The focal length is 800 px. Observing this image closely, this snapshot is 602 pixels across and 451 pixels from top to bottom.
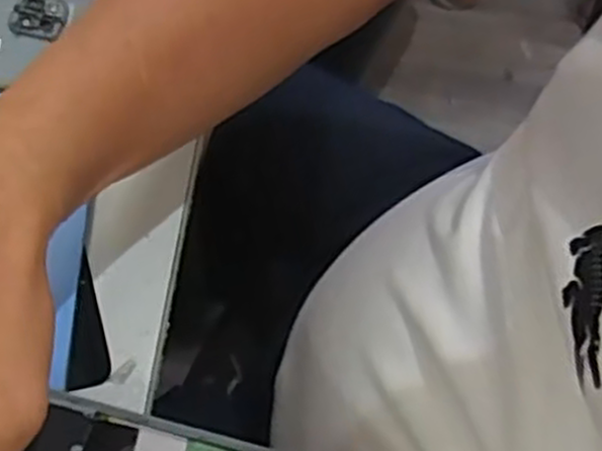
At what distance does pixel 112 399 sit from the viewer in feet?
1.095

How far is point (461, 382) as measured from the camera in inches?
12.94

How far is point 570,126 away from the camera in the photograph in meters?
0.303

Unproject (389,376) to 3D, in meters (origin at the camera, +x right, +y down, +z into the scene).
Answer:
(0.033, 0.064, 0.360)

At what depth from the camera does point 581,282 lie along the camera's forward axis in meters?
0.282

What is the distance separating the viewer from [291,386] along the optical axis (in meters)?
0.428

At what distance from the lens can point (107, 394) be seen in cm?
33.4

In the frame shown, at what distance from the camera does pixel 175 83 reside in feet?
0.985

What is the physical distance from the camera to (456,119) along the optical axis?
56.68 inches

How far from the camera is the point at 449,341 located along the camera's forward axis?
0.340 metres
